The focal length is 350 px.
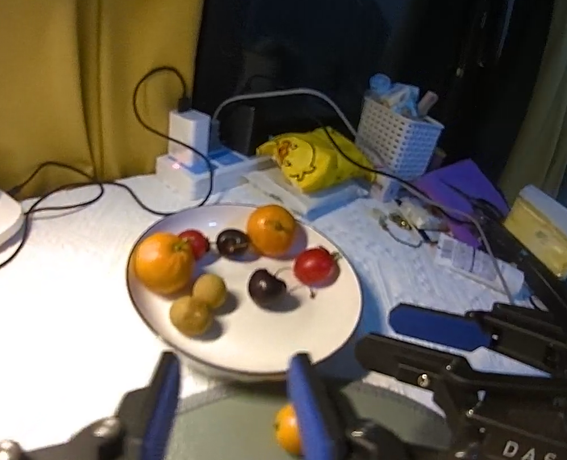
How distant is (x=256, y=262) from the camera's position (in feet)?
0.98

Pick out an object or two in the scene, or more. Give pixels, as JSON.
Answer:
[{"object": "white plate", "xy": [292, 347]}]

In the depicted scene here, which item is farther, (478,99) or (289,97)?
(478,99)

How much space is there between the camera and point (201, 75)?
1.375ft

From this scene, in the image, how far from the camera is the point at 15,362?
0.541 ft

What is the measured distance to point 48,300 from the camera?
0.704 ft

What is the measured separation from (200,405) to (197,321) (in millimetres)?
54

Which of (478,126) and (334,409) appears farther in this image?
(478,126)

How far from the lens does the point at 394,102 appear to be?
45.6cm

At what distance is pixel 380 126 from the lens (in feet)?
1.59

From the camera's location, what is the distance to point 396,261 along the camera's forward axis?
364 millimetres

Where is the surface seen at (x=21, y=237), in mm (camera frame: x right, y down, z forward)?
(-241, -1, 258)

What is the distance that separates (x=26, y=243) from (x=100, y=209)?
88 millimetres

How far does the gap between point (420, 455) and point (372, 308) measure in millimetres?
234

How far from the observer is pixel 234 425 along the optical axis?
180 mm

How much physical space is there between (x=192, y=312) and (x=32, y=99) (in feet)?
0.85

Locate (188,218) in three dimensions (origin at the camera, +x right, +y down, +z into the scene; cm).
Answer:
(-8.2, -1.1, 29.7)

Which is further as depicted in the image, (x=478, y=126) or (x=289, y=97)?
(x=478, y=126)
